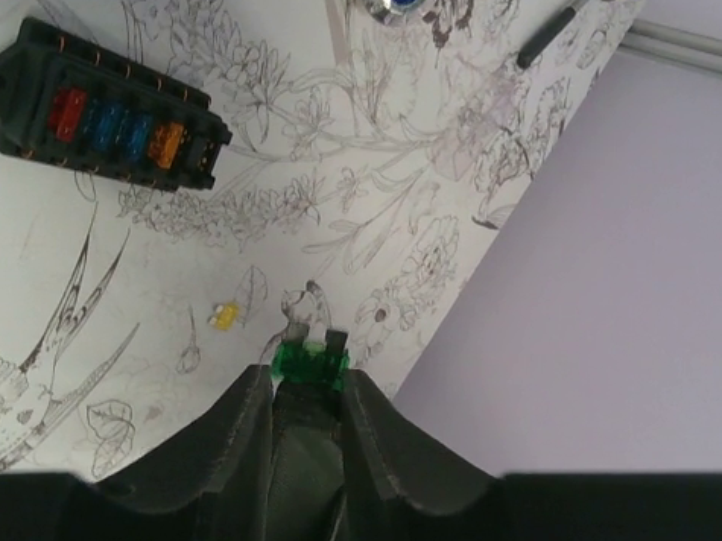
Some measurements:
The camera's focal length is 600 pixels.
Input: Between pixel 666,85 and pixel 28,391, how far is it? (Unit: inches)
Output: 31.1 inches
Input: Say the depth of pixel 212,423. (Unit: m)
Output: 0.101 metres
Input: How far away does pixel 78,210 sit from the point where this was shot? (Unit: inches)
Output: 10.6 inches
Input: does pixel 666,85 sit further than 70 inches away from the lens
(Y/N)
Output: N
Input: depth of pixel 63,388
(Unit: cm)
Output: 30.8 centimetres
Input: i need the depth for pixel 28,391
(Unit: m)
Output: 0.290 metres
